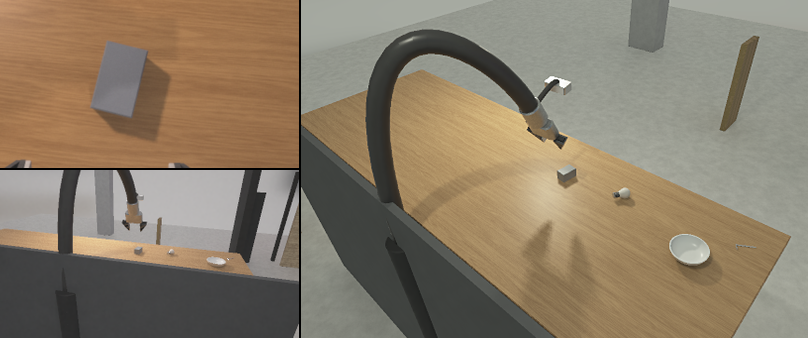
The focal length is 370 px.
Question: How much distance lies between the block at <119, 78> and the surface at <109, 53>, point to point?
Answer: About 2.0 cm.

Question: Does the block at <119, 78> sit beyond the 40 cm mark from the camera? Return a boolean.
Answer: False

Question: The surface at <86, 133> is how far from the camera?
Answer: About 29.2 cm.

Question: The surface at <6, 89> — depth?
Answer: About 28.5 cm.

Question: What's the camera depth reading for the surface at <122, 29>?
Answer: About 29.9 cm.

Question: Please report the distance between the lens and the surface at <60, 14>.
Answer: About 29.3 cm.

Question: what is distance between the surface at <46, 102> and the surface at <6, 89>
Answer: About 3.4 cm.

